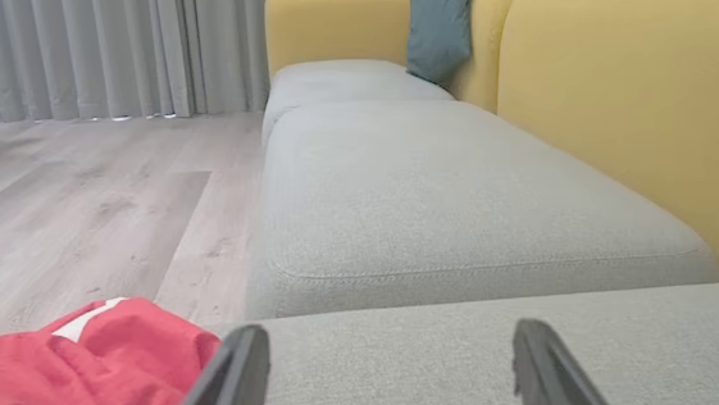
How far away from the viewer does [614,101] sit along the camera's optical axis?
3.493 feet

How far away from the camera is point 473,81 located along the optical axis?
73.69 inches

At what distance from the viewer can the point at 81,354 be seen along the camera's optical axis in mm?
321

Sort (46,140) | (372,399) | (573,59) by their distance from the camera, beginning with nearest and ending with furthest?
(372,399) < (573,59) < (46,140)

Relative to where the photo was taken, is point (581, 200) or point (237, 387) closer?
point (237, 387)

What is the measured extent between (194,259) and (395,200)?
37.01 inches

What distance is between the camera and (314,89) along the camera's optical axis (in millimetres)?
1970

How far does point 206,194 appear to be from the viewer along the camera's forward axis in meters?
2.175

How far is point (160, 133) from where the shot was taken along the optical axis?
323.3 cm

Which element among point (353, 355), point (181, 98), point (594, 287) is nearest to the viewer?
point (353, 355)

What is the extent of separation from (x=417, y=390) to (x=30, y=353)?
0.696 feet

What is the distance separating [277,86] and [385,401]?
209.5cm

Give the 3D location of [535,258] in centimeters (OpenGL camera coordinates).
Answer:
(19.6, -6.2, -69.1)

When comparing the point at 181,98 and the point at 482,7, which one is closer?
the point at 482,7

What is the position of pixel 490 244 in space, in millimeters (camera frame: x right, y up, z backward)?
(148, -48, -705)

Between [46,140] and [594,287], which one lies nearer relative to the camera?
[594,287]

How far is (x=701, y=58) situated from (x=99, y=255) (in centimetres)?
143.0

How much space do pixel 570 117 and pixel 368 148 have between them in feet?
1.439

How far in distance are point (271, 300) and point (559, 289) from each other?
1.048 feet

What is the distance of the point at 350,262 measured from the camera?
68.5 centimetres

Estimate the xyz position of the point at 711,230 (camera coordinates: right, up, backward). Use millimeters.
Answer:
(456, -35, -789)

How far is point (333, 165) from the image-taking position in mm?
1000

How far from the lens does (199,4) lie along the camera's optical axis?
3654 mm
